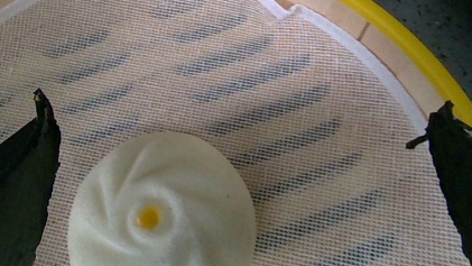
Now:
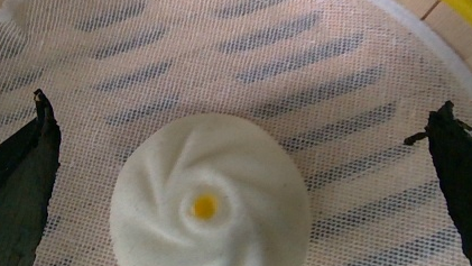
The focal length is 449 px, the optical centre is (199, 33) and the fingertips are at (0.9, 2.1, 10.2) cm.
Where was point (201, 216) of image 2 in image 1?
[146, 226]
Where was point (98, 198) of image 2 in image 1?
[61, 215]
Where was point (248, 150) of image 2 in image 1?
[194, 165]
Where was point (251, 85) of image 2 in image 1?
[206, 105]
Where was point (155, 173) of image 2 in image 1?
[106, 188]
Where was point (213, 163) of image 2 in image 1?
[159, 177]
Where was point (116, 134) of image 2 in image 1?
[79, 154]
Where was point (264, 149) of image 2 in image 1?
[210, 164]
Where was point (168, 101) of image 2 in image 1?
[128, 122]
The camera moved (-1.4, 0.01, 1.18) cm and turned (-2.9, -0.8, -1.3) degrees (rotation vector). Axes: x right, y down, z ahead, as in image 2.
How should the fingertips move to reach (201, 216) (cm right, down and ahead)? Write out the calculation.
In image 1: (146, 226)
Lens distortion: small
Corrected for the turn = (146, 226) rotated by (2.9, 0.8, 1.3) degrees = (149, 198)
Shift in x = 149 - 201 = -52 px
Pixels from centre = 149 - 199 = -50 px
Depth = (focal length · move right - pixels from centre · move ahead) / shift = (449 · (-1.4) - (-50) · 1.18) / (-52) = (-628.6 - (-59)) / (-52) = -569.6 / (-52) = 11.0 cm
Right of the camera = (x - centre x) · depth / focal length = (201 - 199) · 11.0 / 449 = 0.0 cm
Down from the camera = (y - centre y) · depth / focal length = (216 - 33) · 11.0 / 449 = 4.5 cm
Offset = (right, down, depth) - fingertips = (0.0, 4.5, 11.0) - (0.9, 2.1, 10.2) = (-0.9, 2.4, 0.8) cm
If I closed now, would that point be between the fingertips? no
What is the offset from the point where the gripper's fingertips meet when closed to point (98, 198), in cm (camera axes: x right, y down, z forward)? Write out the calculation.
In image 1: (61, 215)
Lens distortion: small
Corrected for the turn = (61, 215) rotated by (2.9, 0.8, 1.3) degrees = (67, 185)
Shift in x = 67 - 98 = -31 px
Pixels from centre = 67 - 199 = -132 px
Depth = (focal length · move right - pixels from centre · move ahead) / shift = (449 · (-1.4) - (-132) · 1.18) / (-31) = (-628.6 - (-155.76)) / (-31) = -472.84 / (-31) = 15.3 cm
Right of the camera = (x - centre x) · depth / focal length = (98 - 199) · 15.3 / 449 = -3.4 cm
Down from the camera = (y - centre y) · depth / focal length = (198 - 33) · 15.3 / 449 = 5.6 cm
Offset = (right, down, depth) - fingertips = (-3.4, 5.6, 15.3) - (0.9, 2.1, 10.2) = (-4.3, 3.5, 5.1) cm
If I closed now, would that point be between the fingertips? no
